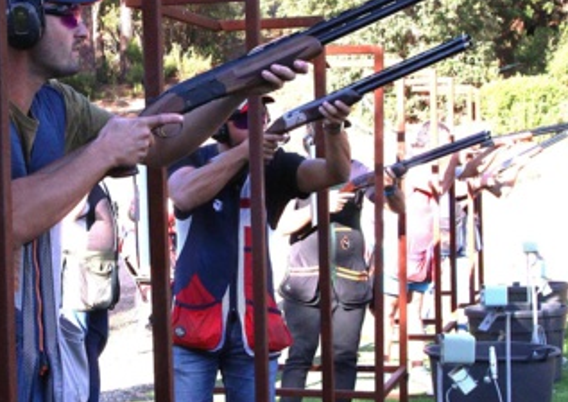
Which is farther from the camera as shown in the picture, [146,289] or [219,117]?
[146,289]

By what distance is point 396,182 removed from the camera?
7.86 m

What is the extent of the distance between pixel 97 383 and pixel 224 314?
149 inches

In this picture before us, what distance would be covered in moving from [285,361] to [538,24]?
29344 mm

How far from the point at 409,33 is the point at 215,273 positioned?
2505 cm

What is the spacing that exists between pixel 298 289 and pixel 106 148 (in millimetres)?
4881

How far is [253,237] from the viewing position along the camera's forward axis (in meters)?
4.89

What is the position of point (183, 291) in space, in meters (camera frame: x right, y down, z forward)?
(-0.39, 0.35, 5.14)

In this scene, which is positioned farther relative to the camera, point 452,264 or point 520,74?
point 520,74

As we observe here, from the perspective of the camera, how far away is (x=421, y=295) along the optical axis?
11.0 metres

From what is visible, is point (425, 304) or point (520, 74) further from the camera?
point (520, 74)

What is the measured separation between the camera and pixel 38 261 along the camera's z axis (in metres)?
3.10

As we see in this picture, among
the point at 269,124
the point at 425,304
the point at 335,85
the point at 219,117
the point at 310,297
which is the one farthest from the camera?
the point at 335,85

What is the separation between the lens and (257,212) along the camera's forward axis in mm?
4854

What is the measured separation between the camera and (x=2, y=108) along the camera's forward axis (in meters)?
2.50

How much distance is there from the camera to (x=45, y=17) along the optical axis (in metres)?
3.09

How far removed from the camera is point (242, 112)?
5423 mm

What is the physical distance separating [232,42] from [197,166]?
1052 inches

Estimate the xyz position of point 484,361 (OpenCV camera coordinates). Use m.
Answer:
(1.04, 0.83, 7.01)

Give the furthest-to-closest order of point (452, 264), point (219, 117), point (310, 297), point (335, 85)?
point (335, 85) → point (452, 264) → point (310, 297) → point (219, 117)

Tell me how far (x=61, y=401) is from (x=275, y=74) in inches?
37.9

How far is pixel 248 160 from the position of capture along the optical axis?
5.00 m

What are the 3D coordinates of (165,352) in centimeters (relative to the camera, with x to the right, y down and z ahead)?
(-32, 41, 358)
